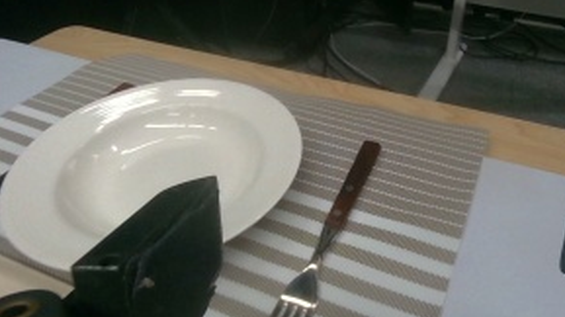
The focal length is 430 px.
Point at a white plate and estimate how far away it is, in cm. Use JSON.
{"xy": [174, 132], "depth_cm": 37.6}
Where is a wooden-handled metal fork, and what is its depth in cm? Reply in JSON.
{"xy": [294, 310], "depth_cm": 26.4}
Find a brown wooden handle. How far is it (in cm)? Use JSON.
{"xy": [368, 153], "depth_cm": 36.0}
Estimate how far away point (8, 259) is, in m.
0.276
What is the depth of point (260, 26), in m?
1.557
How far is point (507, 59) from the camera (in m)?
1.747
